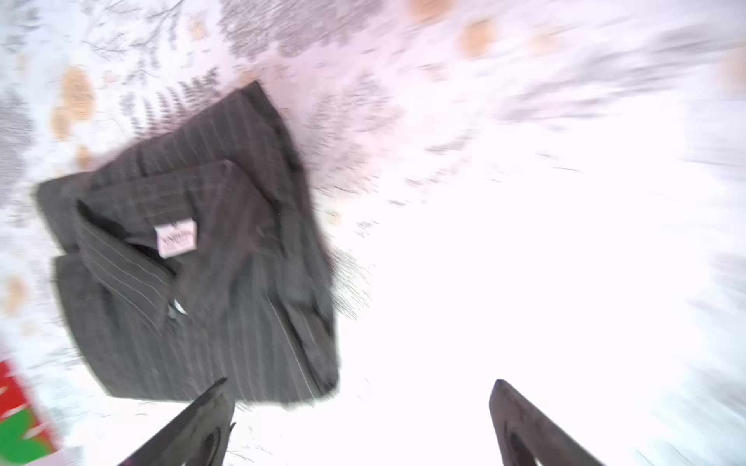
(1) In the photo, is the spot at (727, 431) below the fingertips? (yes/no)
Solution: Yes
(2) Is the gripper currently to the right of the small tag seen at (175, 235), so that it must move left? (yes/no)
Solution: Yes
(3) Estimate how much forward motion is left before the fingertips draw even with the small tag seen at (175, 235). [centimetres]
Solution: Approximately 11.8 cm
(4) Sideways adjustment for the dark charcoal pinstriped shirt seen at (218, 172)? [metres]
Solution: Left: 0.102 m
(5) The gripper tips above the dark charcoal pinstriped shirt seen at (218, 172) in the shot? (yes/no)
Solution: No
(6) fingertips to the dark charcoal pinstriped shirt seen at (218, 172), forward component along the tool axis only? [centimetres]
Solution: Approximately 13.1 cm
